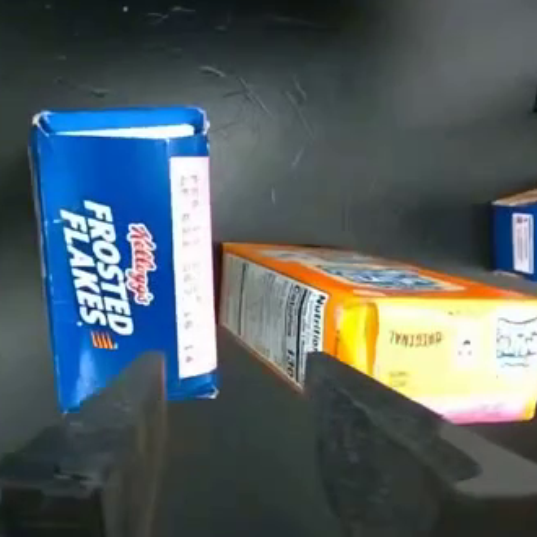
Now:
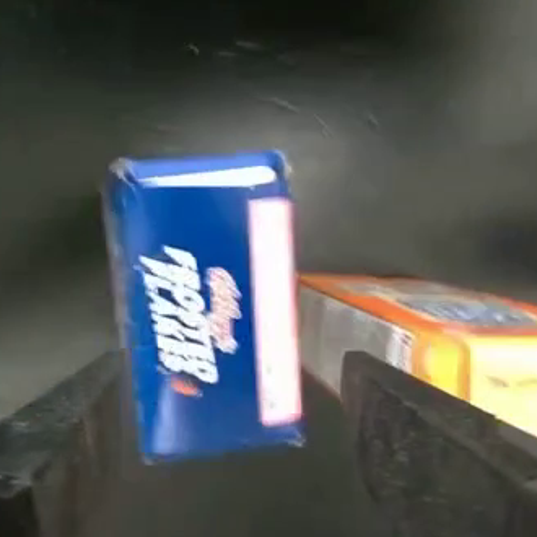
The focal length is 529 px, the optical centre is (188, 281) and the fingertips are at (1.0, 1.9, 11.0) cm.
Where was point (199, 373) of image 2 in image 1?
[115, 326]
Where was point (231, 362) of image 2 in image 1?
[146, 314]
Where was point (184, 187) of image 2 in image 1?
[99, 137]
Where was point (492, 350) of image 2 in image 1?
[398, 309]
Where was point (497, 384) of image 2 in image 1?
[400, 340]
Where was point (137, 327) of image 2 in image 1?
[55, 282]
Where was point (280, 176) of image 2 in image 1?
[199, 133]
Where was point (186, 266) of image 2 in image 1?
[104, 219]
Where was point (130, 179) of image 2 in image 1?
[46, 129]
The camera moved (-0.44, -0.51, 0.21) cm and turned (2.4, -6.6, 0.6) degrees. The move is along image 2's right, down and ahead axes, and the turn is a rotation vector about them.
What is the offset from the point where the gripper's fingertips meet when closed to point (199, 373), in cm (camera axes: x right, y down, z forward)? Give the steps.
Match in image 1: (115, 326)
Lens distortion: small
Corrected for the turn = (115, 326) rotated by (-2.4, 6.6, -0.6) degrees = (177, 348)
Parallax in y = 348 - 373 = -25 px
Pixels from centre = 348 - 281 = 67 px
Depth = (focal length × move down - pixels from centre × move ahead) / parallax = (529 × (-0.51) - 67 × 0.21) / (-25) = (-269.79 - 14.07) / (-25) = -283.86 / (-25) = 11.4 cm
Right of the camera = (x - centre x) × depth / focal length = (199 - 188) × 11.4 / 529 = 0.2 cm
Down from the camera = (y - centre y) × depth / focal length = (373 - 281) × 11.4 / 529 = 2.0 cm
From the fingertips = (right, down, depth) - fingertips = (0.2, 2.0, 11.4) - (1.0, 1.9, 11.0) = (-0.8, 0.1, 0.4) cm
Between the fingers? yes
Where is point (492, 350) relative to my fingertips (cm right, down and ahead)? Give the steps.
Match in image 1: (398, 309)
Lens distortion: small, but the parallax is too slight for a reliable depth
Depth by eye ≈ 13.5 cm
Right of the camera = (x - centre x) × depth / focal length = (492 - 188) × 13.5 / 529 = 7.8 cm
Down from the camera = (y - centre y) × depth / focal length = (350 - 281) × 13.5 / 529 = 1.8 cm
From the fingertips = (right, down, depth) - fingertips = (7.8, 1.8, 13.5) - (1.0, 1.9, 11.0) = (6.8, -0.1, 2.5) cm
Between the fingers? no
